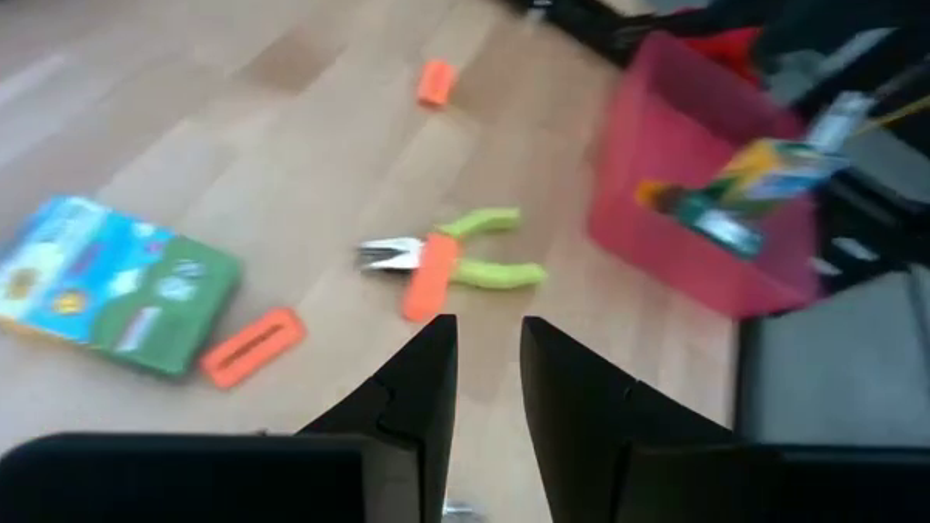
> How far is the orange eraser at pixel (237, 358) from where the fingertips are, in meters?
0.22 m.
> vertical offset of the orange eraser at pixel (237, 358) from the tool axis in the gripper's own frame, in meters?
Down 0.10 m.
